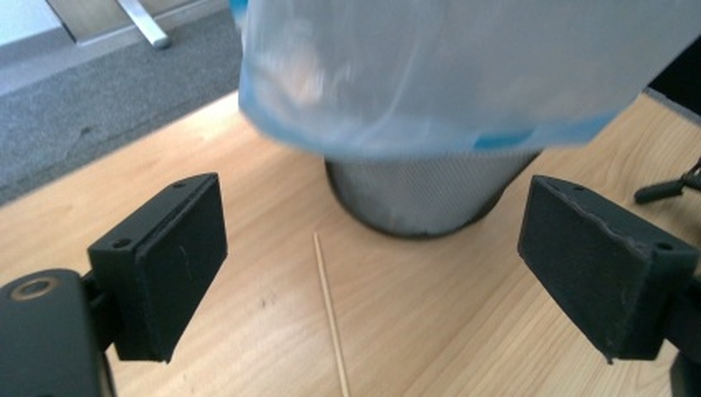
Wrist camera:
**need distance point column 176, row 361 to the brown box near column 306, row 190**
There isn't a brown box in this view.

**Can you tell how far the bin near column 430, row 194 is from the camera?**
282 mm

